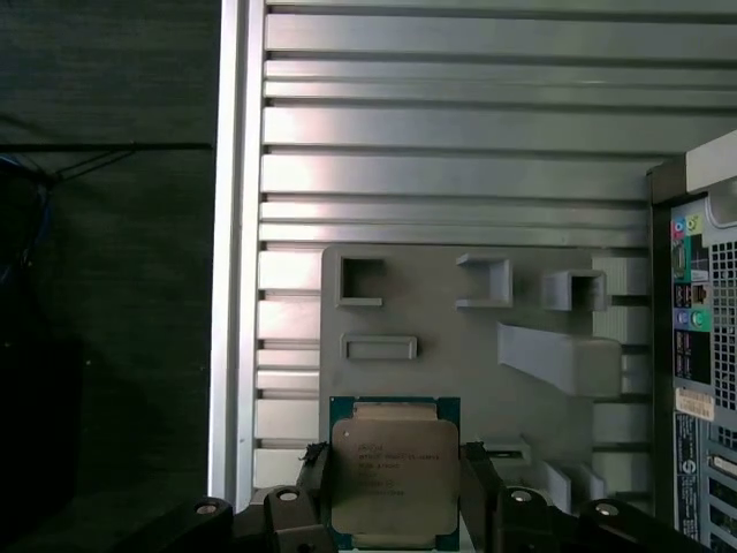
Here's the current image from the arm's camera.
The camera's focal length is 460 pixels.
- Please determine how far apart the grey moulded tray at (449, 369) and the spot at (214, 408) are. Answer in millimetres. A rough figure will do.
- 191 mm
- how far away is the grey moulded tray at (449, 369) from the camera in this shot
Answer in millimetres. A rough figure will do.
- 363 mm
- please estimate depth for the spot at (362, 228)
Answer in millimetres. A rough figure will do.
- 374 mm
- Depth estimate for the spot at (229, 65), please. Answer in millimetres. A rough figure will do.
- 377 mm
